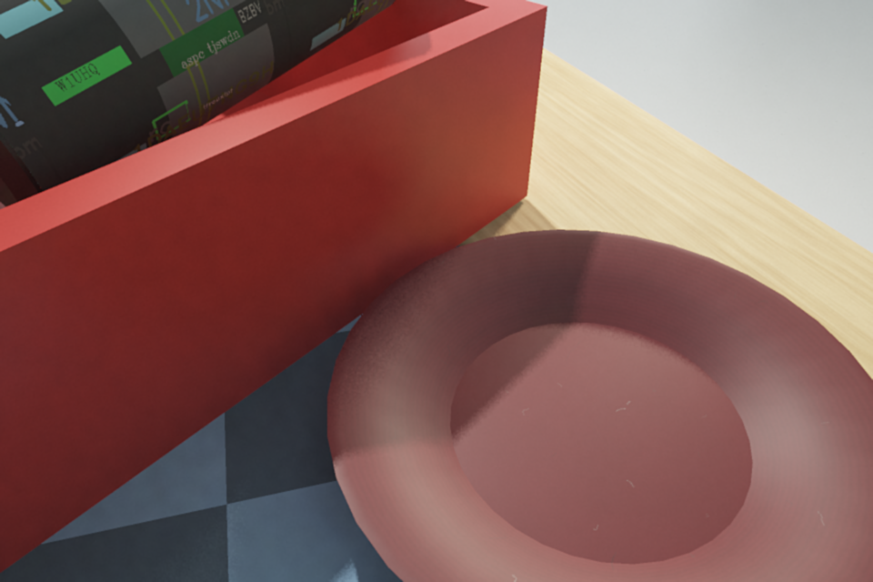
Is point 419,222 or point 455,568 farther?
point 419,222

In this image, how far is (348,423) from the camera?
0.17m

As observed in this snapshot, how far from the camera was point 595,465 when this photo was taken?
173 mm

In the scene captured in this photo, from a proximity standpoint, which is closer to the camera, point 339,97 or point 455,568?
point 455,568

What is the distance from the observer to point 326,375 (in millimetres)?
201

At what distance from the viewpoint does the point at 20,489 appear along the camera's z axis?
149 mm

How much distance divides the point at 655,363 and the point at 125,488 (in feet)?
0.49

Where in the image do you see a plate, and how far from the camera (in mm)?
[601,420], 184 mm

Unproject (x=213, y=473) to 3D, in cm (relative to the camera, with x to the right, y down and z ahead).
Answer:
(-5.8, 4.7, 17.5)

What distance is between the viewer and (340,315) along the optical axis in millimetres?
213

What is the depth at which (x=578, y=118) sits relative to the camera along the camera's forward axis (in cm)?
33.1

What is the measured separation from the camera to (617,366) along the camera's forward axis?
199mm

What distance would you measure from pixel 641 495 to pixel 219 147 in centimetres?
13.0

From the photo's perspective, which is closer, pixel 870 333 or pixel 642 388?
pixel 642 388

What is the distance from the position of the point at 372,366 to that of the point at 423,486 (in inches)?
1.48

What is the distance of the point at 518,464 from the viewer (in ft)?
0.57

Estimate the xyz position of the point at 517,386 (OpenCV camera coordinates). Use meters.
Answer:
(0.023, 0.027, 0.193)
